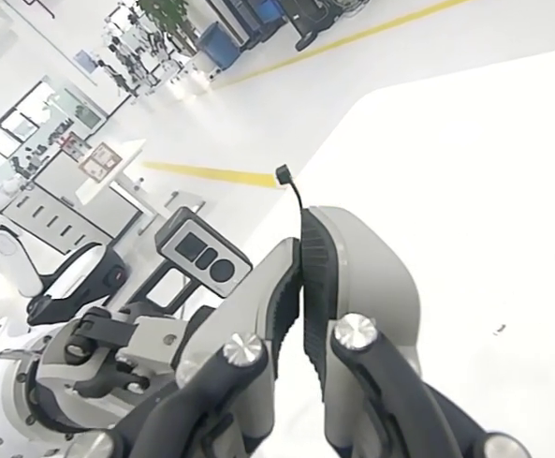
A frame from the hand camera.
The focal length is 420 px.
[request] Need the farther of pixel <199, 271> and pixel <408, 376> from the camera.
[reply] Pixel <199, 271> is further.
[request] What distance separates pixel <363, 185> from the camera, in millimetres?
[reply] Roughly 607 mm from the viewpoint.
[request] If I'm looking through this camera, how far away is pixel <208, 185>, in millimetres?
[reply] Looks like 3232 mm.
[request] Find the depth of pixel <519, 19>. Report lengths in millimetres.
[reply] Maybe 1894 mm.
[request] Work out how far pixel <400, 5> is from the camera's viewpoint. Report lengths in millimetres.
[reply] 2967 mm from the camera.
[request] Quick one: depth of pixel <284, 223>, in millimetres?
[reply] 691 mm.
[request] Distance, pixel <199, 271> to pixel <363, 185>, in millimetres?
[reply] Roughly 373 mm.
